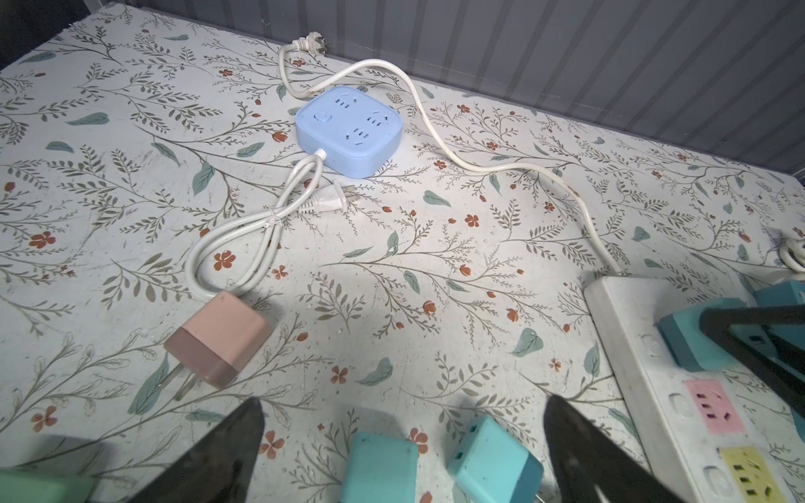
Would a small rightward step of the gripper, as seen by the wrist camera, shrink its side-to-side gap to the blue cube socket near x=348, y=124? no
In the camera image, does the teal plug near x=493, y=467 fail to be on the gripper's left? yes
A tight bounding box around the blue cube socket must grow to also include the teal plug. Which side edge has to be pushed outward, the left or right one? right
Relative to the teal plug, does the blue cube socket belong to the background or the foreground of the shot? the background
